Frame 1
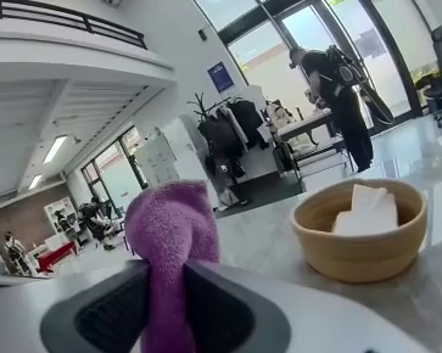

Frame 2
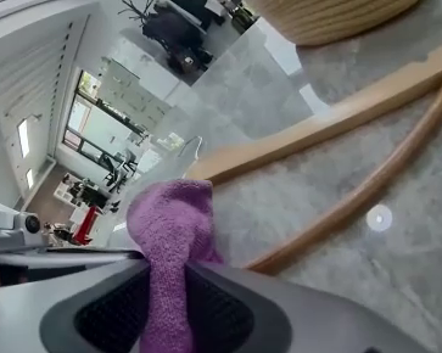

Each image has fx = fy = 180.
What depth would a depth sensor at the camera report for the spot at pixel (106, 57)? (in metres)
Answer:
Approx. 2.15 metres
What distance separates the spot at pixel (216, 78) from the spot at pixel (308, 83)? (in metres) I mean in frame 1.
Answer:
Approx. 1.51 metres
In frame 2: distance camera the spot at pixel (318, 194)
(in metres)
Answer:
Approx. 0.11 metres
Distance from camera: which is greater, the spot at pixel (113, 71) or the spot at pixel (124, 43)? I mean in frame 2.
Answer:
The spot at pixel (113, 71)
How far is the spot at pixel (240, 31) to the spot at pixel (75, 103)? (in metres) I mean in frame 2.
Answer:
Approx. 4.04 metres
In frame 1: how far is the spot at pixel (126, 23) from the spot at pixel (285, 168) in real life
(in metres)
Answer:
Approx. 4.12 metres
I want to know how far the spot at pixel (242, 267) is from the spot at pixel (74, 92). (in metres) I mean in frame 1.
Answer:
Approx. 3.02 metres
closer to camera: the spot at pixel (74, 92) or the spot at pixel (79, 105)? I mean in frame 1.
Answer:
The spot at pixel (74, 92)
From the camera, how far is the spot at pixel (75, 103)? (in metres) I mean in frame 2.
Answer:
Approx. 3.40 metres
